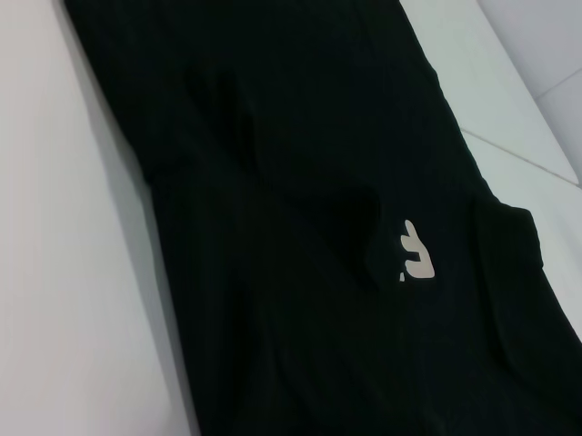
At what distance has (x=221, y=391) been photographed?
0.759ft

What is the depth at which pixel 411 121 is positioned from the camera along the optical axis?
52.6 cm

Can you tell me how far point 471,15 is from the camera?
952 millimetres

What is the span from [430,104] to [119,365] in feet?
1.531

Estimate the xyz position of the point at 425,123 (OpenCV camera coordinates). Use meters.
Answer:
(0.139, -0.097, 0.548)

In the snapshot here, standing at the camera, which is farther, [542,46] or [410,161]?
[542,46]

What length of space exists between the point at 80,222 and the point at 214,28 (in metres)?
0.189

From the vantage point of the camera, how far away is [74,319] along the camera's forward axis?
206mm

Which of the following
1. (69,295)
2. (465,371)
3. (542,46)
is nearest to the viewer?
(69,295)

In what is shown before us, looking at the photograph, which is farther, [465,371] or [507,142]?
[507,142]

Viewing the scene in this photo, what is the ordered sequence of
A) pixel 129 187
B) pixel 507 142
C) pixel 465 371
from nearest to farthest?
pixel 129 187 → pixel 465 371 → pixel 507 142

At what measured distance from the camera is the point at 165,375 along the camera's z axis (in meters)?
0.220

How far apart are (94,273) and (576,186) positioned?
2.774 ft

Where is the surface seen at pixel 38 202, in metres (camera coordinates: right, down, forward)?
(-0.097, -0.008, 0.220)

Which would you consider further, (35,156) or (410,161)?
(410,161)

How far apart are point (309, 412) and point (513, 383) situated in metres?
0.219

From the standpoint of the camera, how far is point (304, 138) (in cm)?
37.2

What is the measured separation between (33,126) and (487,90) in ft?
2.272

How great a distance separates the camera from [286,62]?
41.2cm

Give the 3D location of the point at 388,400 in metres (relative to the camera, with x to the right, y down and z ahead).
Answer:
(0.056, 0.097, 0.302)

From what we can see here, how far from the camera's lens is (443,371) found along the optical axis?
355mm

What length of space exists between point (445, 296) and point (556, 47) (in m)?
0.752

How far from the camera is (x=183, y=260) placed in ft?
0.810
